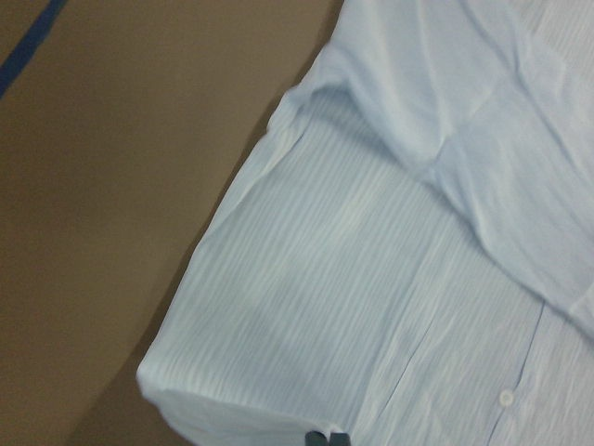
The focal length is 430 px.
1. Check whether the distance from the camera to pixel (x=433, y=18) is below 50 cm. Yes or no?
yes
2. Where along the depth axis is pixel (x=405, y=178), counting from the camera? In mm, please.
297 mm
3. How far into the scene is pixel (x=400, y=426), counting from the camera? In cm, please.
29.2 cm
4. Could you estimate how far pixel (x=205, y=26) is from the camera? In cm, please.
25.8 cm
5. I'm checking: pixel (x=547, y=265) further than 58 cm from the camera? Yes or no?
no
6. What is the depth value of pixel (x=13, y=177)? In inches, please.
9.2 in
